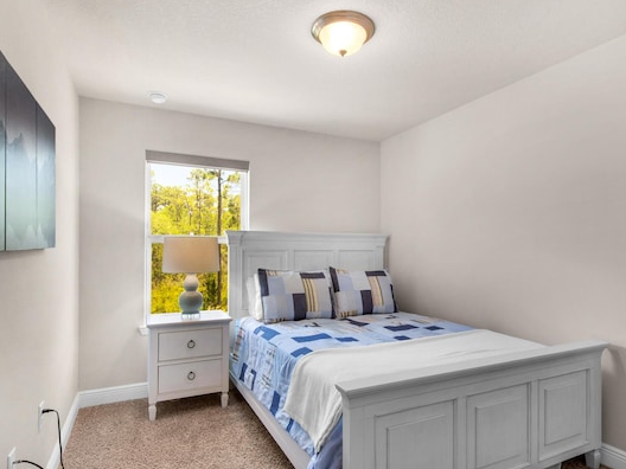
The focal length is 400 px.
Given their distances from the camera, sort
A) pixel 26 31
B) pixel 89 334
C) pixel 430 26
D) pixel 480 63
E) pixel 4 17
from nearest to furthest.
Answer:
pixel 4 17, pixel 26 31, pixel 430 26, pixel 480 63, pixel 89 334

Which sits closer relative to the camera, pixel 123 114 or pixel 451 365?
pixel 451 365

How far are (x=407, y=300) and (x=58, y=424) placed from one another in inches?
113

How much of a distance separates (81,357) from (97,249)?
839mm

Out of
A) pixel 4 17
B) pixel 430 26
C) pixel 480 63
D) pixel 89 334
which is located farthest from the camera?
pixel 89 334

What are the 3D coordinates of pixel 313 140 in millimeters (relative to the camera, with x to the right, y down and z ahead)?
(12, -946, 3998)

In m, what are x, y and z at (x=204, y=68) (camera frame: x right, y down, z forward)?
(-0.70, -1.09, 2.65)

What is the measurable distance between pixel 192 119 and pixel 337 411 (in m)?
2.81

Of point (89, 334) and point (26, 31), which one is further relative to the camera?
point (89, 334)

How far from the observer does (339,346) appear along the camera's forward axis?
7.55 ft

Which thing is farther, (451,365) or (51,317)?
(51,317)

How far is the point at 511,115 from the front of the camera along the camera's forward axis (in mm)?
2799

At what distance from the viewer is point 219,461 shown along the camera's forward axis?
2.27m

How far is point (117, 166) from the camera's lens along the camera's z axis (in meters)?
3.28

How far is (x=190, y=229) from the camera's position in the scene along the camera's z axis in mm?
3547

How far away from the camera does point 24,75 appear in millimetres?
1729

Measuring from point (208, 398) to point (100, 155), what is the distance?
2116 millimetres

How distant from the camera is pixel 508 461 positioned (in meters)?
1.77

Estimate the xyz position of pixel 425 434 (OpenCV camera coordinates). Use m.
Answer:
(0.46, 0.82, 1.59)

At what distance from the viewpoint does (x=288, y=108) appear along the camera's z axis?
3344 mm

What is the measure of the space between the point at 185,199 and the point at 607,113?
316cm

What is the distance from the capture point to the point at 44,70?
82.0 inches

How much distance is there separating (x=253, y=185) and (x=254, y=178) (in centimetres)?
7
